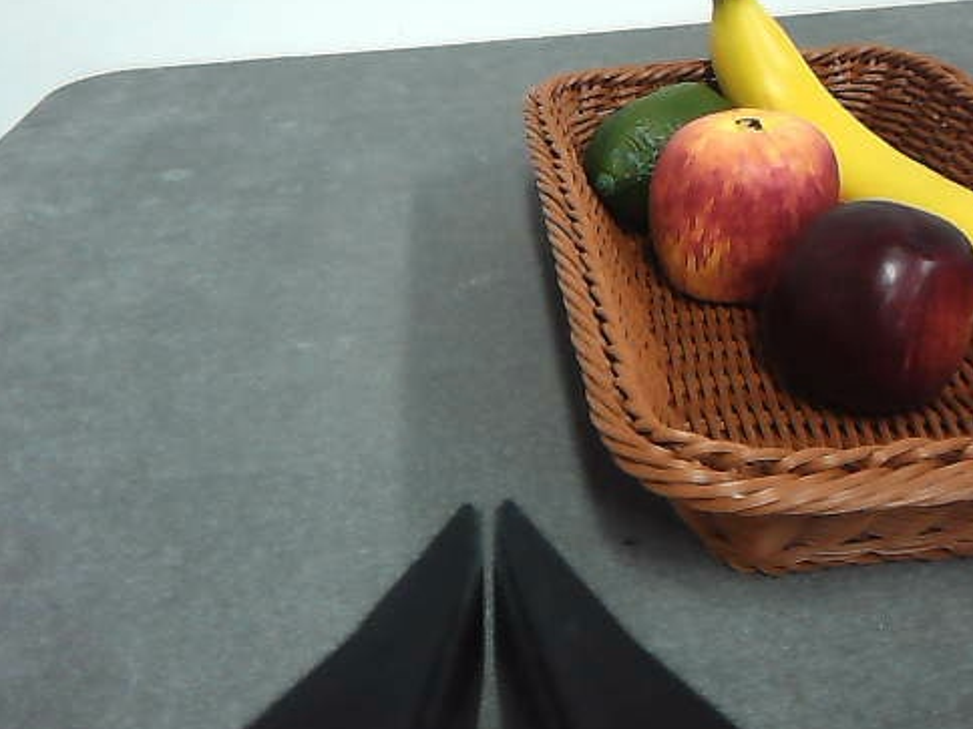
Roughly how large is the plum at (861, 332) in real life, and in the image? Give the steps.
True span ≈ 6.6 cm
Edges: (828, 406), (916, 210)
Span in the image = sqrt((916 - 828)^2 + (406 - 210)^2) = 215 px
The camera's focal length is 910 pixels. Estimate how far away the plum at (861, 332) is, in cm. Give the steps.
Depth = focal length * true span / span in the image = 910 * 6.6 / 215 = 27.9 cm
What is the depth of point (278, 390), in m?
0.345
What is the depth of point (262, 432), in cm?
32.5
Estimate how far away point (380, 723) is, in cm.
7.4
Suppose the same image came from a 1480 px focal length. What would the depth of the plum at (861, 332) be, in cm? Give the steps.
Depth = focal length * true span / span in the image = 1480 * 6.6 / 215 = 45.4 cm
